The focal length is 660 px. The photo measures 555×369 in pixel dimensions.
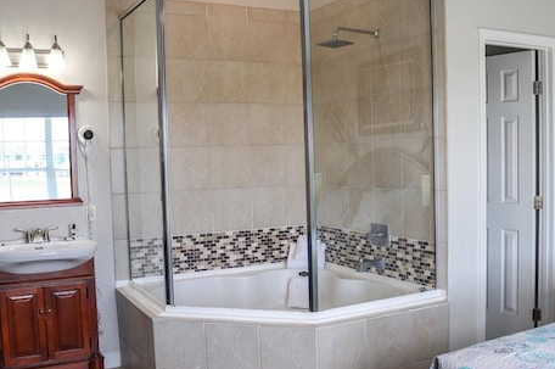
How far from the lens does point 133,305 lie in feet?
12.5

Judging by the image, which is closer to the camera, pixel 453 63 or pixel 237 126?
pixel 453 63

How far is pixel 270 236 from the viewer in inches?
169

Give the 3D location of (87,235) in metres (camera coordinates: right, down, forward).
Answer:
(-1.18, 0.32, 4.13)

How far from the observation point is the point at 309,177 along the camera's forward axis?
11.0 feet

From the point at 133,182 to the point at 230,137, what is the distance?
0.71 metres

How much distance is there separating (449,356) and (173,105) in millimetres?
2449

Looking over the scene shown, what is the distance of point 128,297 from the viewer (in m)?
3.92

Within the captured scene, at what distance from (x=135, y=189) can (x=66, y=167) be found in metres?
0.45

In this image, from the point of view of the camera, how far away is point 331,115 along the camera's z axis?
3.47 m

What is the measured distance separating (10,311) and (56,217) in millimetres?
633

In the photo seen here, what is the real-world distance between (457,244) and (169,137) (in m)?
1.76

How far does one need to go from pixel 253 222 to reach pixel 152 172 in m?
0.91

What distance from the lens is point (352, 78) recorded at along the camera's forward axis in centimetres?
356

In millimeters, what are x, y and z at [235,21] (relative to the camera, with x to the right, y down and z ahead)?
(-266, -1041, 4232)

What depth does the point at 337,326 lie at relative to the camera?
320 centimetres

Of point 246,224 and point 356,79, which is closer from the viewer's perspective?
point 356,79

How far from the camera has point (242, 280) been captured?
13.3 feet

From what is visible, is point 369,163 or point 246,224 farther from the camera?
point 246,224

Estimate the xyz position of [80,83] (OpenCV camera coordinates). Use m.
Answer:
(-1.20, -0.62, 4.10)

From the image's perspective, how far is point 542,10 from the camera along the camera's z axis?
3.88 meters
